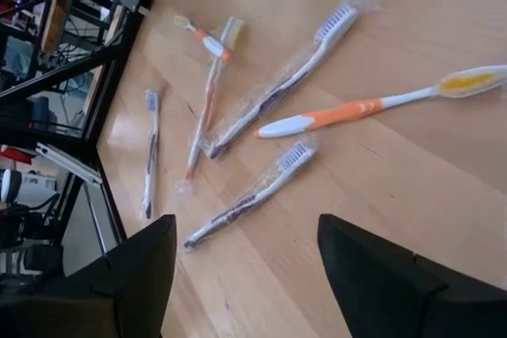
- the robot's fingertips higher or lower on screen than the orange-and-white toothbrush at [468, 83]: lower
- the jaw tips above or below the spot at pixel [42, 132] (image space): below
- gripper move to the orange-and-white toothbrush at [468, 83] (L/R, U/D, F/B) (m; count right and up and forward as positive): (0.117, 0.043, 0.074)
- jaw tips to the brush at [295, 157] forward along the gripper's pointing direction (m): 0.141
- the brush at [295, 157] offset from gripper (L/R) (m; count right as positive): 0.047
